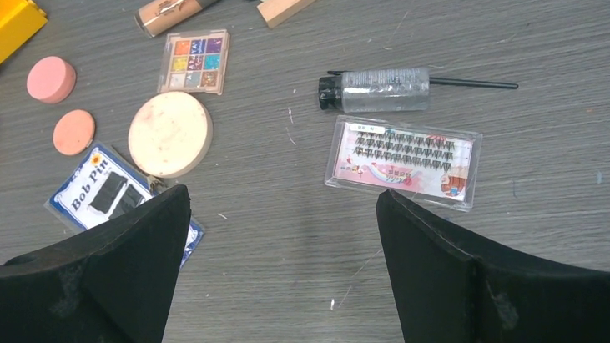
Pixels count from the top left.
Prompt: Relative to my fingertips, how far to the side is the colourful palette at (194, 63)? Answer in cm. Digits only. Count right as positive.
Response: -9.7

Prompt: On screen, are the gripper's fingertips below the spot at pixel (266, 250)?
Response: no

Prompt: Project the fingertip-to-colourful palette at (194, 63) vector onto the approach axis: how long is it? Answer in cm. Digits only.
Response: 23.7

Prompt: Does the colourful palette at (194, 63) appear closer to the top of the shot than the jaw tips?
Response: yes

